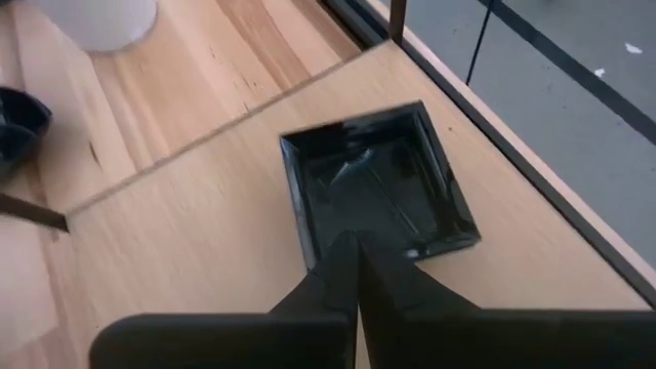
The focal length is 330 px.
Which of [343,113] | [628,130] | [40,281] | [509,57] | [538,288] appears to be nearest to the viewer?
[538,288]

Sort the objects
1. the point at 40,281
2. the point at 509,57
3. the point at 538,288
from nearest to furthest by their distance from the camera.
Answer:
the point at 538,288
the point at 40,281
the point at 509,57

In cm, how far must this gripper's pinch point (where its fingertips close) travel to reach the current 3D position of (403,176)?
4.2

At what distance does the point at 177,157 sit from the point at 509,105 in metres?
1.221

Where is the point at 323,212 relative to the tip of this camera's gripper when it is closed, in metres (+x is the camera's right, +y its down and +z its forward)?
(-0.012, -0.008, 0.026)

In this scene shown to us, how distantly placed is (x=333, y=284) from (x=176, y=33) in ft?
0.901

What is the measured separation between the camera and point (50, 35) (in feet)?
0.918

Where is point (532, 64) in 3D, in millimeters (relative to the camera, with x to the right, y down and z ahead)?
(742, -439, 1182)

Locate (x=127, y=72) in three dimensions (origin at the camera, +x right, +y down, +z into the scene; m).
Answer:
(-0.155, -0.089, 0.256)

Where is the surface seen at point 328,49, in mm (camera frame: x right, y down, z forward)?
(2, -101, 244)

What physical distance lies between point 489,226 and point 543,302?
0.035 meters

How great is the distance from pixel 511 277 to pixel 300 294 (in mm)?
108

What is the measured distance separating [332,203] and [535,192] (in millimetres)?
91

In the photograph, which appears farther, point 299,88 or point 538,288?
point 299,88

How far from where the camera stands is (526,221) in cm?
14.1

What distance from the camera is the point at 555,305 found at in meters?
0.128

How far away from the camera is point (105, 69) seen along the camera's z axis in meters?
0.260

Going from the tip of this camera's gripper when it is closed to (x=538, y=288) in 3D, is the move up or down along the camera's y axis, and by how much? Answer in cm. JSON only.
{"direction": "down", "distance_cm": 2.2}

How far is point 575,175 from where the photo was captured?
1015mm

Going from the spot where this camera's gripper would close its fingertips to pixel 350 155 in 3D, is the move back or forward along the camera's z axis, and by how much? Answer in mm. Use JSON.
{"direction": "forward", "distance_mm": 33}

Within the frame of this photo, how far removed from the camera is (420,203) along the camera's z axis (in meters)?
0.134

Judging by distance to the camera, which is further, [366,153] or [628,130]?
[628,130]

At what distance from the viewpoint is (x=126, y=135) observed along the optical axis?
233 millimetres

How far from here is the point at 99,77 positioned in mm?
257

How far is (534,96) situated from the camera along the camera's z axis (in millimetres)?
1131

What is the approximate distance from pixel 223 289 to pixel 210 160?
0.210 feet

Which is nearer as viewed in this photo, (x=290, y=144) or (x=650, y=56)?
(x=290, y=144)
